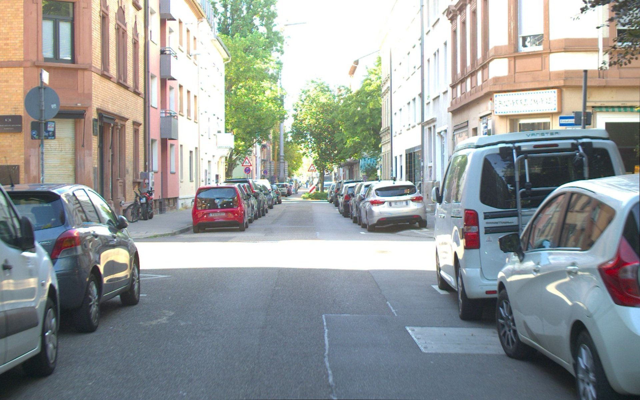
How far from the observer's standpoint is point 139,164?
41.4 m

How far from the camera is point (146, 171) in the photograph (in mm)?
43844

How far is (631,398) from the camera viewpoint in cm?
663

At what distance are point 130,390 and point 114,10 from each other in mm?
29214

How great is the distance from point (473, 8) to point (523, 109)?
8.62 meters

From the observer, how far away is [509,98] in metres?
32.6

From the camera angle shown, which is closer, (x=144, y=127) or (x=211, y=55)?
(x=144, y=127)

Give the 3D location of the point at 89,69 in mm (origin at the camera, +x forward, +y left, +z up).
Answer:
(33701, 6742, 3717)

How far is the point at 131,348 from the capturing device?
10.3 metres

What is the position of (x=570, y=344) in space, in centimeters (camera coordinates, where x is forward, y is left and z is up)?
(758, -167, -98)

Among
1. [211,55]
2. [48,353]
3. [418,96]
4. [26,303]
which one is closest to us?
[26,303]

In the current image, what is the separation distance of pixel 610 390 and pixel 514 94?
86.6 feet

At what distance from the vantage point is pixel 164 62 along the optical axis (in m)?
48.3

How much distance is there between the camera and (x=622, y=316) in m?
6.66

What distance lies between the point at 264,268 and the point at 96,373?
393 inches

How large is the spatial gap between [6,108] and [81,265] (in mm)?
23008

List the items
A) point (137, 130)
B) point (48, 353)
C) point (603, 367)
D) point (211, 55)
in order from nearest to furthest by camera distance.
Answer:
1. point (603, 367)
2. point (48, 353)
3. point (137, 130)
4. point (211, 55)

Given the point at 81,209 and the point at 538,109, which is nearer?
the point at 81,209

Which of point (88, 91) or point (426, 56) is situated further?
point (426, 56)

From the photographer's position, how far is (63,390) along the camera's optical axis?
326 inches

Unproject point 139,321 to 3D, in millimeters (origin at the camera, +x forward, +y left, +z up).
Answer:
(12170, 1904, -1329)

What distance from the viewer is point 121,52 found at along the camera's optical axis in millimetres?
37638

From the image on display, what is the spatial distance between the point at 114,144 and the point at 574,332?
1242 inches
